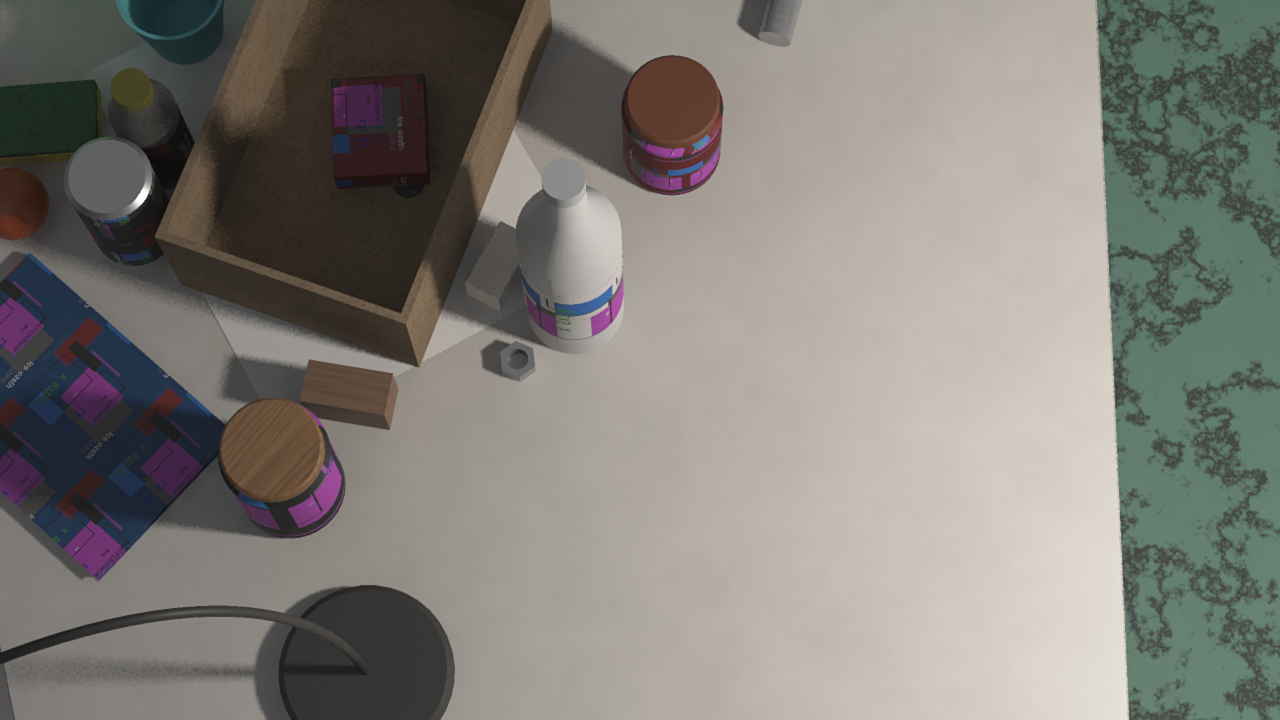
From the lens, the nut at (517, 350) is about 2.13 m away.
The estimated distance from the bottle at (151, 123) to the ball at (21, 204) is 0.14 m.
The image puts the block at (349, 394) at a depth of 2.08 m.
